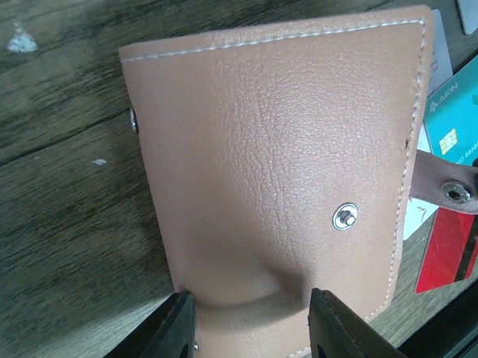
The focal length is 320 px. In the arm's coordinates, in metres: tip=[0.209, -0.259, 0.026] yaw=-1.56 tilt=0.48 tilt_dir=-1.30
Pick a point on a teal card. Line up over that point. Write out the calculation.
Teal card: at (464, 115)
Where the gripper would land: (252, 310)
Offset right in the image: about 0.119 m
Offset up in the image: about 0.051 m
Image right, in the arm's axes = (cos(yaw), sin(yaw)) = (cos(-1.56), sin(-1.56)) = (0.011, -1.000)
Image up, in the arm's axes = (-sin(yaw), cos(yaw)) = (1.000, 0.011)
Move = offset right * image right + offset up * image up = 0.119 * (0.011, -1.000) + 0.051 * (1.000, 0.011) = (0.052, -0.118) m
New position = tip + move = (0.209, -0.259) + (0.052, -0.118) = (0.261, -0.377) m
Distance to move = sqrt(0.052^2 + (-0.118)^2) = 0.129 m
Lined up to begin with (within 0.02 m)? 0.129 >= 0.02, so no
